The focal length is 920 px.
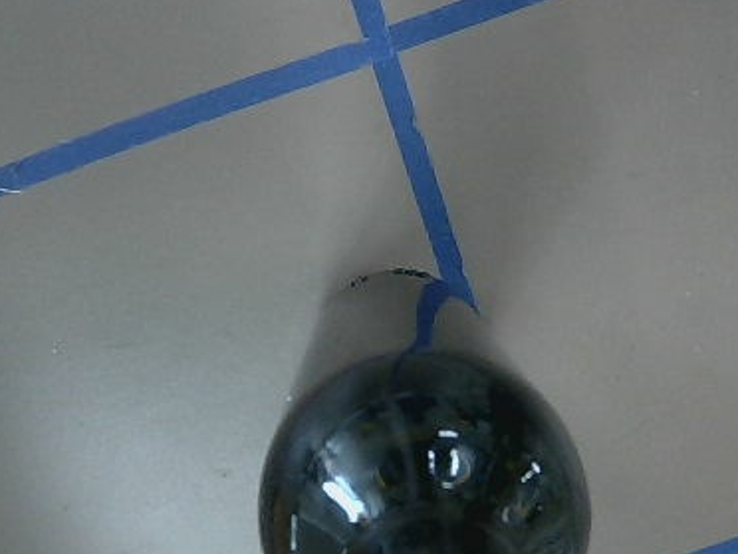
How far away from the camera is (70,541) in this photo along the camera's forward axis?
1.200ft

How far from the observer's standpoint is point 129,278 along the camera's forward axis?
352 mm

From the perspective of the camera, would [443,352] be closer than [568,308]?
Yes

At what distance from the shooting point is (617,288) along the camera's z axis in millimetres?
360

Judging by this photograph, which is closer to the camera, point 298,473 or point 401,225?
point 298,473

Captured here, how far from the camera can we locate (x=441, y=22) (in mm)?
343

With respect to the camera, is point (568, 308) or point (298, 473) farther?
point (568, 308)

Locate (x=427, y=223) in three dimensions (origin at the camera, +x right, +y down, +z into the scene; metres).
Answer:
(0.022, -0.020, 0.353)

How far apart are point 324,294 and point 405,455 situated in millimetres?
177

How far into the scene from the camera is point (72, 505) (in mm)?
364

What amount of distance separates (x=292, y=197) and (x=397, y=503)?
192 mm

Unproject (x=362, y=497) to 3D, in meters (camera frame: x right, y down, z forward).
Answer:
(-0.001, 0.043, 0.180)

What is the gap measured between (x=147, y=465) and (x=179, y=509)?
22mm

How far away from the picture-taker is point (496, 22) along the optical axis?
0.344 meters

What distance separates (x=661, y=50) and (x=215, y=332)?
0.654 ft

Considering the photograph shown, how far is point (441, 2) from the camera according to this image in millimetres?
342

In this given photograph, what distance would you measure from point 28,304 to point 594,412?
0.224m

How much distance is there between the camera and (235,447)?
1.191 ft

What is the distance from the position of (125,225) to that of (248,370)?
0.072 m

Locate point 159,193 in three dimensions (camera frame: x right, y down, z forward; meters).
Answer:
(-0.078, -0.031, 0.347)

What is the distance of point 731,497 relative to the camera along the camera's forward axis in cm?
37.5
